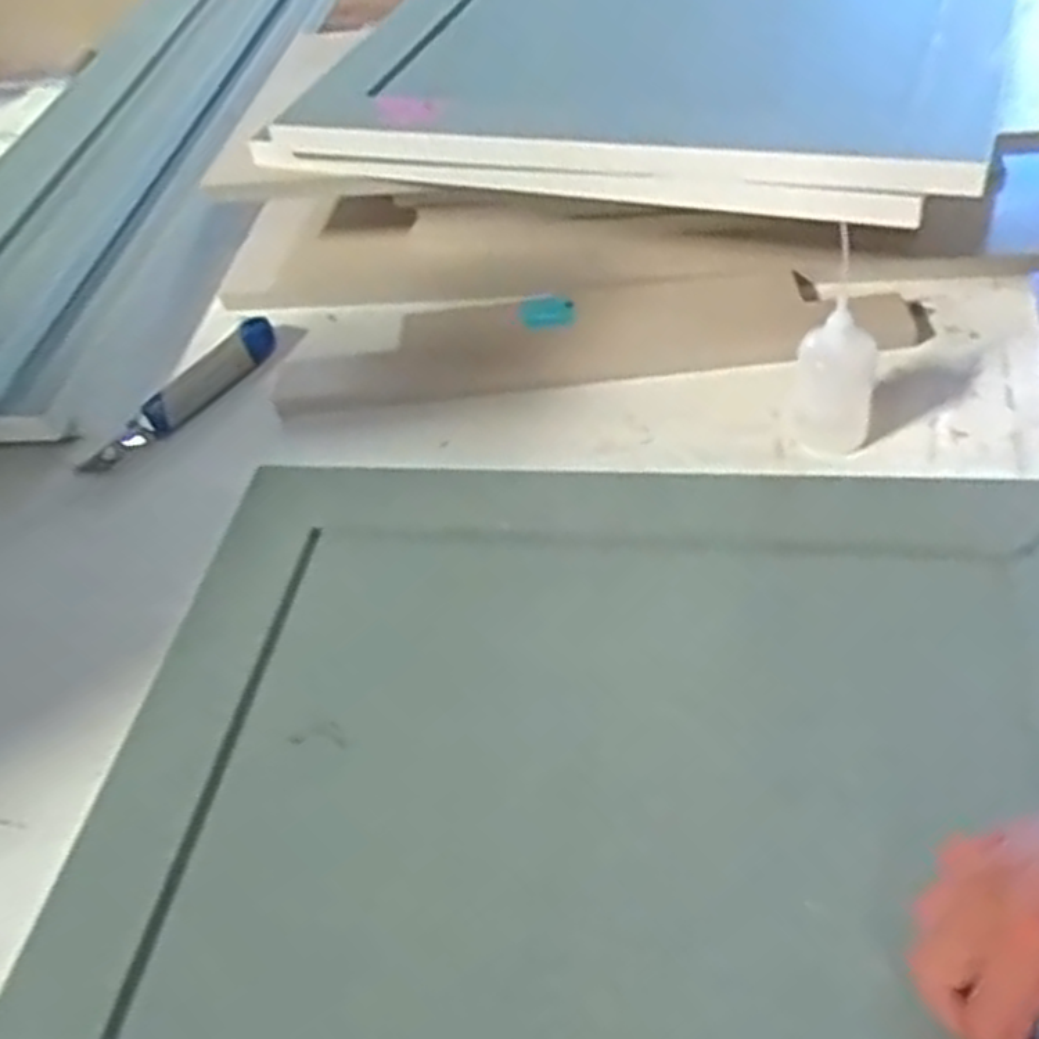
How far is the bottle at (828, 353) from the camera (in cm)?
70.5
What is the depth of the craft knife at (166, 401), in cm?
83.6
